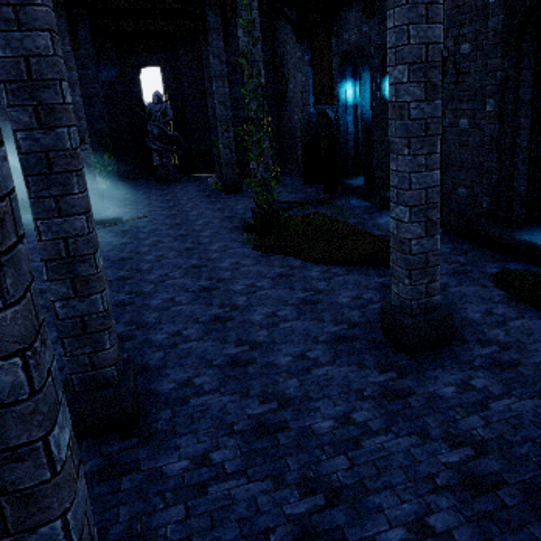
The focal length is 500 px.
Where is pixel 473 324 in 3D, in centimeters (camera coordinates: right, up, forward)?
(297, -77, 702)

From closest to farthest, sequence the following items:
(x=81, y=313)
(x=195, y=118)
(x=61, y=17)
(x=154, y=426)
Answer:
(x=81, y=313), (x=154, y=426), (x=61, y=17), (x=195, y=118)

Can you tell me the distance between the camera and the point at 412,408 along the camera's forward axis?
17.5 ft

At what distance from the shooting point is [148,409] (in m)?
5.91

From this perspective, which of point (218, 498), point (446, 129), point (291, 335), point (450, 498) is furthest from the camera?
point (446, 129)

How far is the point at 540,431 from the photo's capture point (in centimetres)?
474

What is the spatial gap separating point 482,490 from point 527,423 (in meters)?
1.11

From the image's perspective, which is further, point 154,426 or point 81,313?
point 154,426

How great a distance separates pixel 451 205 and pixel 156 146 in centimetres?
1585

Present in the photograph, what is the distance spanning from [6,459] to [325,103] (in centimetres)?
1731

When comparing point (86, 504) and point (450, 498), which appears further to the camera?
point (450, 498)

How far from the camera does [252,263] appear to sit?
10.7 meters

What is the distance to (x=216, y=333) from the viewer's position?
7.63 m

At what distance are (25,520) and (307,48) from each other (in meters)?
18.9

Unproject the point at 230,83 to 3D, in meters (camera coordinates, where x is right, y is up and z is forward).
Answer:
(-1.70, 8.61, 22.59)

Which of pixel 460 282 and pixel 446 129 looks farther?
pixel 446 129

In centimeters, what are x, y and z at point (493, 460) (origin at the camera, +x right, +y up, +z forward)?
(206, -173, 446)

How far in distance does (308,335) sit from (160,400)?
2.27 m

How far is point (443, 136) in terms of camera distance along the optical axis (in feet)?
36.1

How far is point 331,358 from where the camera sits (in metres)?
6.55

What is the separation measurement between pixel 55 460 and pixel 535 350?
19.0 feet

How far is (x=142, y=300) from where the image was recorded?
9.24 meters

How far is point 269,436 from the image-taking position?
5.19 m
